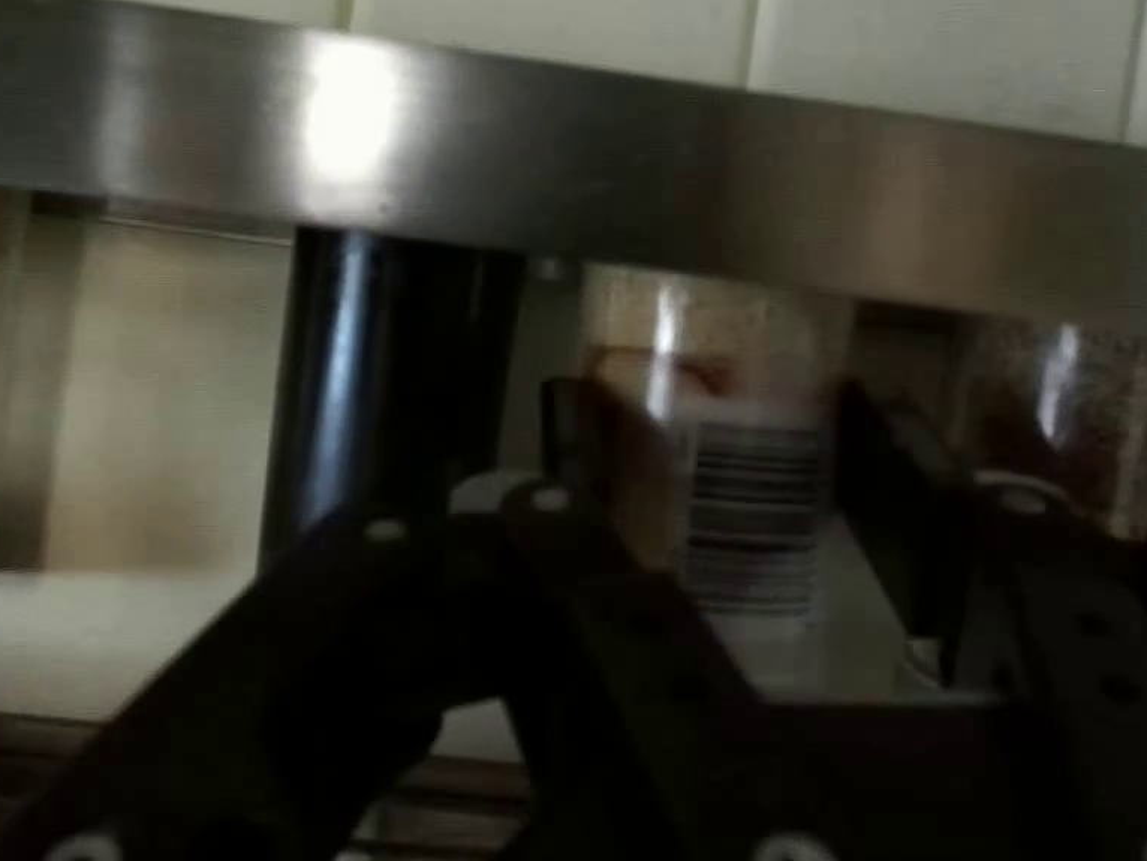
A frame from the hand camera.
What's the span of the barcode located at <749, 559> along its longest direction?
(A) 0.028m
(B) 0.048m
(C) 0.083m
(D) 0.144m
(A) 0.028m
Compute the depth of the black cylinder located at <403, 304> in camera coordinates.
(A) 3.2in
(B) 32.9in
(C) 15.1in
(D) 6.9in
(D) 6.9in
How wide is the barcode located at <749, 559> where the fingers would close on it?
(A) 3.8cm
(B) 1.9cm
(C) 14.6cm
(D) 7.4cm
(B) 1.9cm
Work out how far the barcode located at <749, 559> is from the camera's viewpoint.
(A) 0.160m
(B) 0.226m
(A) 0.160m
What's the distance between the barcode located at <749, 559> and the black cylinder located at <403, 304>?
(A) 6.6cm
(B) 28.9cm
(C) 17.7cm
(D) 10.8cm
(A) 6.6cm
